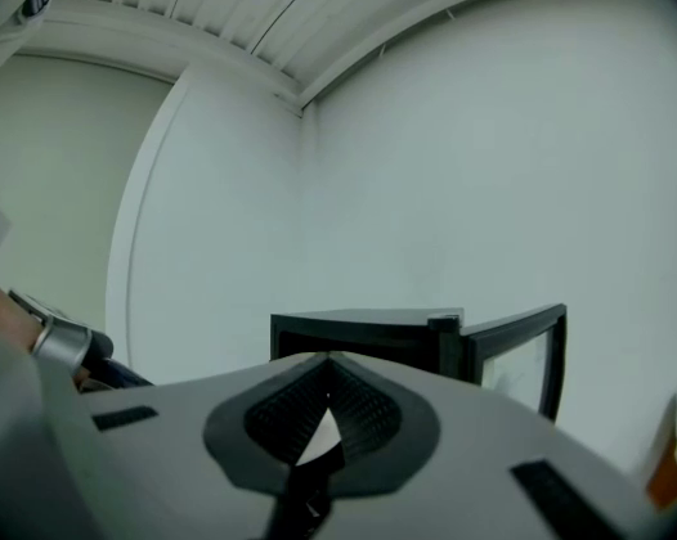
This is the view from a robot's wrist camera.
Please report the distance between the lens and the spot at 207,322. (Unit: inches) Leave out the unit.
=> 30.9
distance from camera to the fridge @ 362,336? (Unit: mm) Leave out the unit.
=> 285
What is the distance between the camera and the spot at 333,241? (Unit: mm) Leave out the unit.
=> 1046
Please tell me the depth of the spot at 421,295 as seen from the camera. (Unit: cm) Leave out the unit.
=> 75.0
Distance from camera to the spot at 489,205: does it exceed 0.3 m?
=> Yes
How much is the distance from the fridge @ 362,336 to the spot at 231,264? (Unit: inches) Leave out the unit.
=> 33.2
